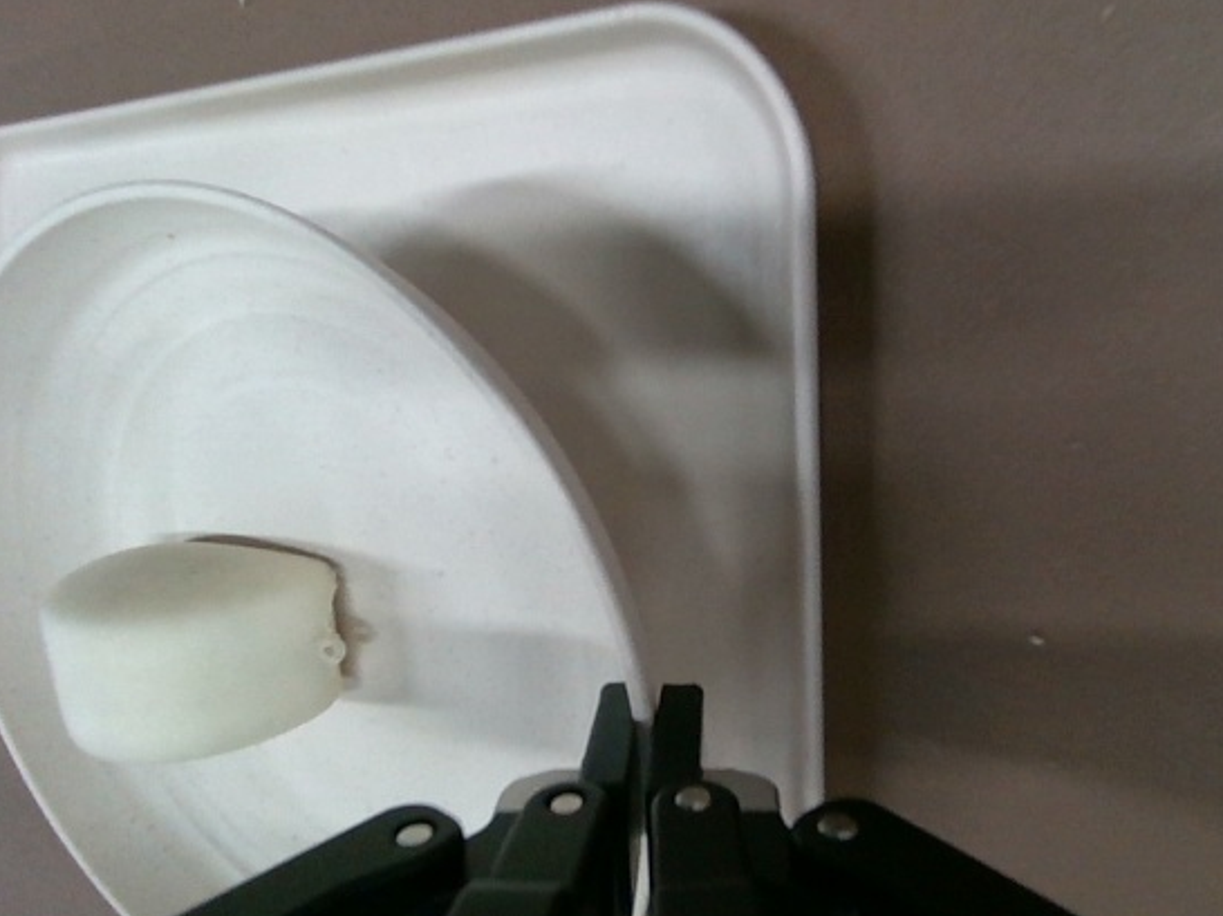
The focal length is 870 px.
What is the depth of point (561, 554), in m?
0.178
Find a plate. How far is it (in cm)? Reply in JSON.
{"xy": [256, 370], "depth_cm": 19.2}
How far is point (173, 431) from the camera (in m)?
0.205
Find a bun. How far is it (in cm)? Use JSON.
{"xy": [189, 648], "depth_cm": 17.6}
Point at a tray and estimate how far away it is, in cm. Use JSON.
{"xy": [659, 211], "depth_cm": 18.1}
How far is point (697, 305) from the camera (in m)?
0.182
